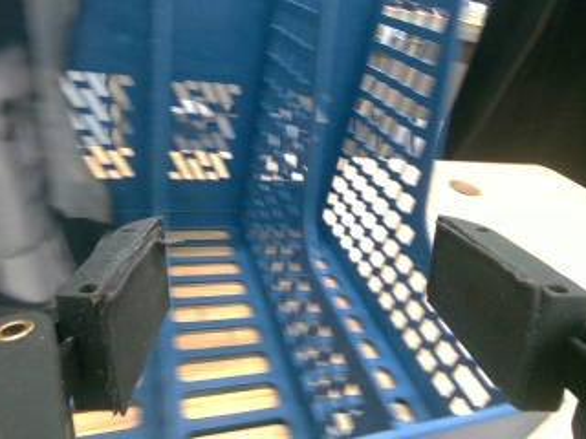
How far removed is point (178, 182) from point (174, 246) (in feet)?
0.187

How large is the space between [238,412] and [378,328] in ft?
0.408

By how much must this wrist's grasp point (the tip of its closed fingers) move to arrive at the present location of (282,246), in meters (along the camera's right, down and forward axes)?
(-0.007, 0.011, 0.159)

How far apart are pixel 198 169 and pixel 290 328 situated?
0.529 ft

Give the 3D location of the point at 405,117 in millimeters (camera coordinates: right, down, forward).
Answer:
(76, -69, 277)

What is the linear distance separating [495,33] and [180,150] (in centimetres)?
146.3

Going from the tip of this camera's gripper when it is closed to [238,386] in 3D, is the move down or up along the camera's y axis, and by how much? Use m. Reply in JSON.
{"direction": "down", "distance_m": 0.099}

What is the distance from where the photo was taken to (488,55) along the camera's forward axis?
1454mm

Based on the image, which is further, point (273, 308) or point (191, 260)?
point (191, 260)

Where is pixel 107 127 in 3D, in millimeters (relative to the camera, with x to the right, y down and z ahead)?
(-142, -70, 290)

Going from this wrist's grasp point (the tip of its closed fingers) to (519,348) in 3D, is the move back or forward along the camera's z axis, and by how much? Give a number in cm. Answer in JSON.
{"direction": "back", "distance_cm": 3.9}

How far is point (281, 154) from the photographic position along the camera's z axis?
277 mm

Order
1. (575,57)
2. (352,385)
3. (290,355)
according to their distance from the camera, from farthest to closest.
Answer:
1. (575,57)
2. (290,355)
3. (352,385)

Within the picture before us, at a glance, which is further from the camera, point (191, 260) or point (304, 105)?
point (191, 260)

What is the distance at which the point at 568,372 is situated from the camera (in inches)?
2.86

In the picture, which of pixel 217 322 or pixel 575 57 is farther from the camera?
pixel 575 57

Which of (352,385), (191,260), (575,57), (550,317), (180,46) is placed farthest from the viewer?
(575,57)

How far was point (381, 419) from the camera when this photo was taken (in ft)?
0.587

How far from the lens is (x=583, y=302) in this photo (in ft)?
0.233

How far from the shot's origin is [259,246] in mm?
322

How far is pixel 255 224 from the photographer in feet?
1.081

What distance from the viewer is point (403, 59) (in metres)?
0.278

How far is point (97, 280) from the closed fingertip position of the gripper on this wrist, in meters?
0.058

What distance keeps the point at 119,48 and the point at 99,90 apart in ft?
0.111

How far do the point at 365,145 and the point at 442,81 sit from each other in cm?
9.0

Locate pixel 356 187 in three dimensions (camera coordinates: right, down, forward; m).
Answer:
(0.052, -0.027, 0.341)

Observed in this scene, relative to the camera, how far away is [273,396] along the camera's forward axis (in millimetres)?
251
